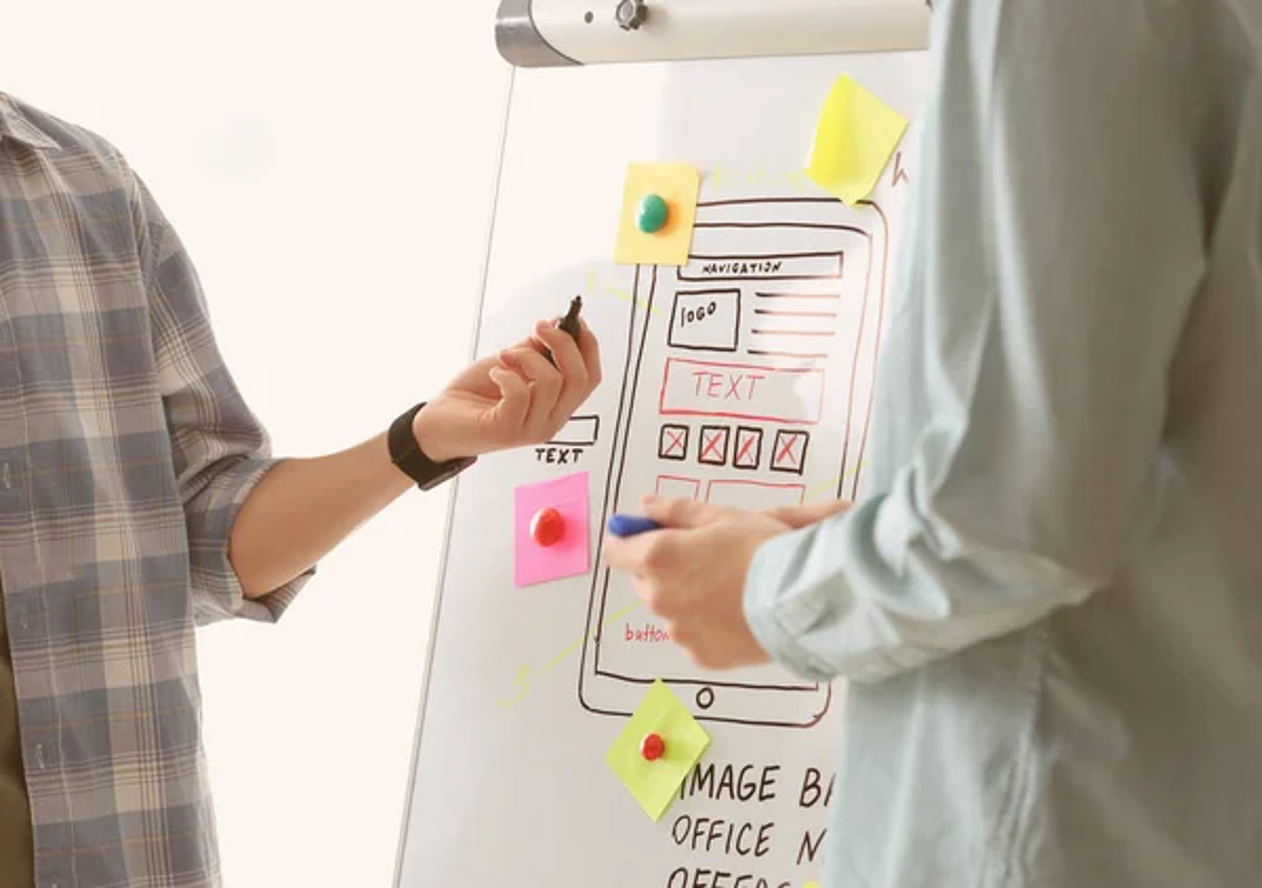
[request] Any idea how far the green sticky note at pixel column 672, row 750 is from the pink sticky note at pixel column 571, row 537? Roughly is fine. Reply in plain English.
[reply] Around 17 centimeters.
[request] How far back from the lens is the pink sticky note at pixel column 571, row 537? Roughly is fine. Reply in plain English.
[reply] Close to 155 centimeters.
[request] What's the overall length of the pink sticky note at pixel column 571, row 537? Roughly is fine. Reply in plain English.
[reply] It's 7 centimeters long.
